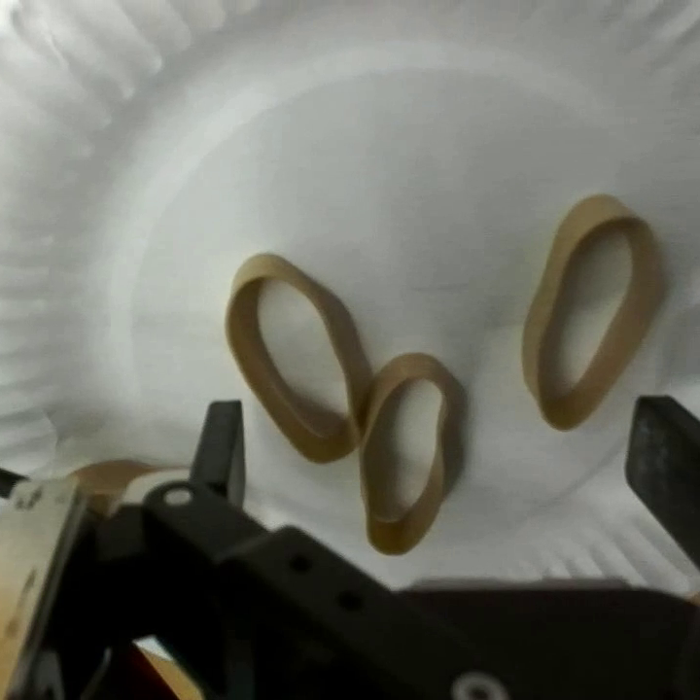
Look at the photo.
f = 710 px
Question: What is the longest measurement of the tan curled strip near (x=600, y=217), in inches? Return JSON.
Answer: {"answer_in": 2.2}

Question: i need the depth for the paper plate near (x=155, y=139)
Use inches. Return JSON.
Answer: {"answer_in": 5.8}

